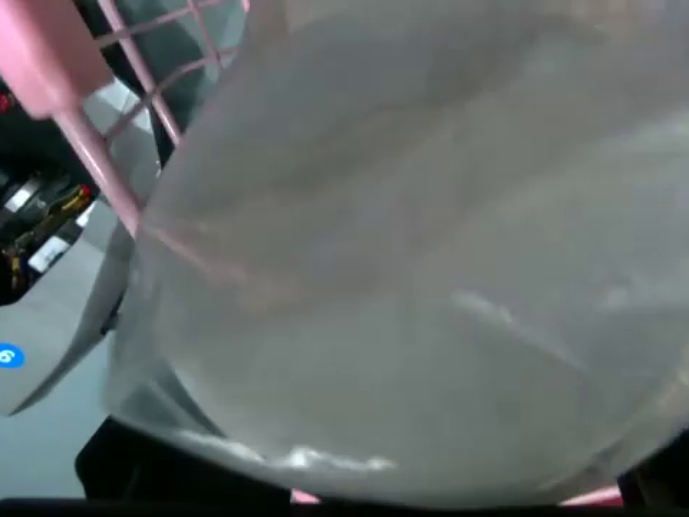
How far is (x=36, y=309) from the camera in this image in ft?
2.300

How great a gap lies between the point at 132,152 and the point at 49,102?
517 mm

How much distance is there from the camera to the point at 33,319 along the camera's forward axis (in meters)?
0.708

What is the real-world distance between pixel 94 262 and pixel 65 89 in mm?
613

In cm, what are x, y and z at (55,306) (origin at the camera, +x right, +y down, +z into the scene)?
(-41.3, 6.9, 70.1)

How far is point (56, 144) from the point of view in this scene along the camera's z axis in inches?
23.73

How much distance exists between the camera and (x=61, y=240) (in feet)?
2.423

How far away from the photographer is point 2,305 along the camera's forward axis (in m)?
0.697

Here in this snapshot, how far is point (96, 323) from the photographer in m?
0.732

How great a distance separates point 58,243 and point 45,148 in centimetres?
18.1

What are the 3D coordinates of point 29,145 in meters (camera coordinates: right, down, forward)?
(-0.388, -0.139, 0.607)

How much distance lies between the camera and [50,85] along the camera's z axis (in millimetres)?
116

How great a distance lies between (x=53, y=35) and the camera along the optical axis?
11.6cm

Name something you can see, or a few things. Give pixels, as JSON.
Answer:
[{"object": "pack", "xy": [425, 244]}]
